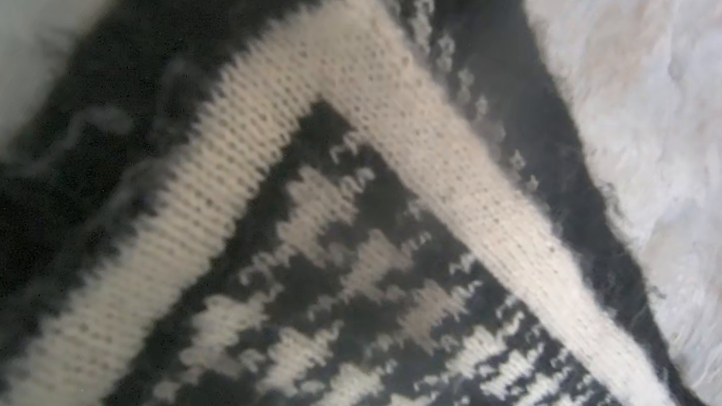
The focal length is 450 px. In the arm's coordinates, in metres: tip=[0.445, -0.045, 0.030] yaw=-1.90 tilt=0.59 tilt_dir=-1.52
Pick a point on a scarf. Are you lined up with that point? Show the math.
Scarf: pixel (239, 164)
Going straight down, the gripper lands at: (339, 344)
Gap right in the picture ≈ -0.021 m
Gap up in the picture ≈ 0.048 m
Picture right, in the arm's axes = (cos(yaw), sin(yaw)) = (cos(-1.90), sin(-1.90)) = (-0.323, -0.946)
Picture up, in the arm's axes = (-sin(yaw), cos(yaw)) = (0.946, -0.323)
Move = gap right * picture right + gap up * picture up = -0.021 * (-0.323, -0.946) + 0.048 * (0.946, -0.323) = (0.052, 0.004) m
Target = tip + move = (0.445, -0.045) + (0.052, 0.004) = (0.497, -0.041) m
Distance to move = sqrt(0.052^2 + 0.004^2) = 0.052 m
Lined up (within 0.02 m)? 0.052 >= 0.02, so no
